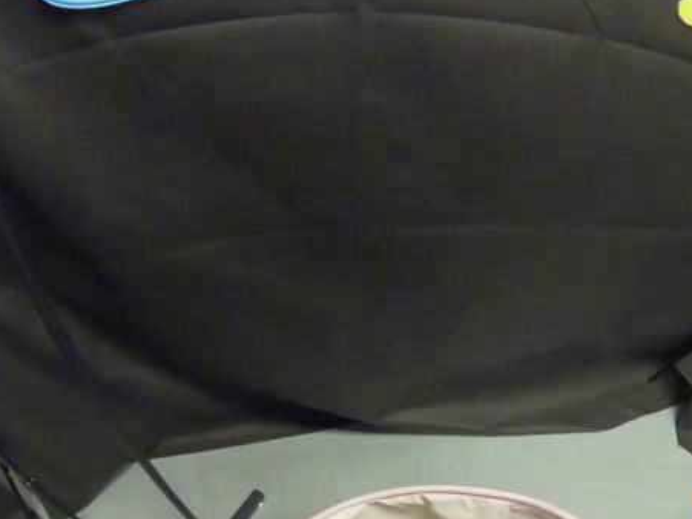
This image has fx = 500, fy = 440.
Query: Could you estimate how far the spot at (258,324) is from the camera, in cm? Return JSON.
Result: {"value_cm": 75.3}
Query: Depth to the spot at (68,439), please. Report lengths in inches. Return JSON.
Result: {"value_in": 33.4}
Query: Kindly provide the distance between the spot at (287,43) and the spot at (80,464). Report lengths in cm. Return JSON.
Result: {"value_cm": 99.3}
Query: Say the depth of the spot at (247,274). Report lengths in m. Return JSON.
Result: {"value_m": 0.702}
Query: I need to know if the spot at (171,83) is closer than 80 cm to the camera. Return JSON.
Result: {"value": true}
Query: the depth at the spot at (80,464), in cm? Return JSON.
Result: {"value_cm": 88.0}
